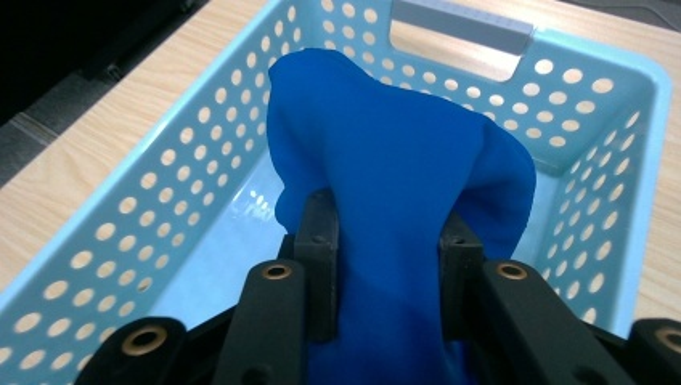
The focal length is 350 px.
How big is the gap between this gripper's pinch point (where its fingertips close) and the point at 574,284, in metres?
0.108

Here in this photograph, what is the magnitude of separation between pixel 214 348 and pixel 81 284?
0.134 metres

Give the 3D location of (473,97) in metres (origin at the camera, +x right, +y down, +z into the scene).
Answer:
(0.086, -0.061, 0.224)

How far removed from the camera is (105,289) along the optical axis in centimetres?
17.1

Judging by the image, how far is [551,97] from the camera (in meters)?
0.199

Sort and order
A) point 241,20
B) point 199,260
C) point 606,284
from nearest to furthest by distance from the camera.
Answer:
point 606,284
point 199,260
point 241,20

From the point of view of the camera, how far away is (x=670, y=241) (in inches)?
8.29

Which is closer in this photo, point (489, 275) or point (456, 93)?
point (489, 275)

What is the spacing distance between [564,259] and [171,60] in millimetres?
329

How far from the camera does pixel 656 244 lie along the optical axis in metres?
0.210

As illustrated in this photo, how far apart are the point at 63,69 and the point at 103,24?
179mm

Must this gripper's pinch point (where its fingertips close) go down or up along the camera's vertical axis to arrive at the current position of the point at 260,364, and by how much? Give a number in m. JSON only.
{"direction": "down", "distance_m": 0.017}

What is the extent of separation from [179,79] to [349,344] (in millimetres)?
293

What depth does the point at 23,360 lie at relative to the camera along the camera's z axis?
14.8cm

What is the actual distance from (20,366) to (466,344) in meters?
0.184

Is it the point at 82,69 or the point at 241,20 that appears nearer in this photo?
the point at 241,20

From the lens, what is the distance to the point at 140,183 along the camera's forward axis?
16.7cm

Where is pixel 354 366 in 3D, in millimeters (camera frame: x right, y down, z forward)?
(3, 35, 69)

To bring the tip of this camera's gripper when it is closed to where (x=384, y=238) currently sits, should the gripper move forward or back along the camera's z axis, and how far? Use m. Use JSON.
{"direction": "back", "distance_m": 0.036}

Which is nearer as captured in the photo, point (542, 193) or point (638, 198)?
point (638, 198)

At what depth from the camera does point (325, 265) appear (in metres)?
0.073

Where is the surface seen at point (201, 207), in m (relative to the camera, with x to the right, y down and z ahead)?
(-0.084, 0.009, 0.213)

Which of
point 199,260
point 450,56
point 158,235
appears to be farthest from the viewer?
point 450,56

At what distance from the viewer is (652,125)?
0.498 ft

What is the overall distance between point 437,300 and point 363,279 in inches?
0.63

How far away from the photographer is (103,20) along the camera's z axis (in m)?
1.040

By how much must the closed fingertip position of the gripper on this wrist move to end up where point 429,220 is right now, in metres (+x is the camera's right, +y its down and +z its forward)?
(0.011, 0.000, -0.035)
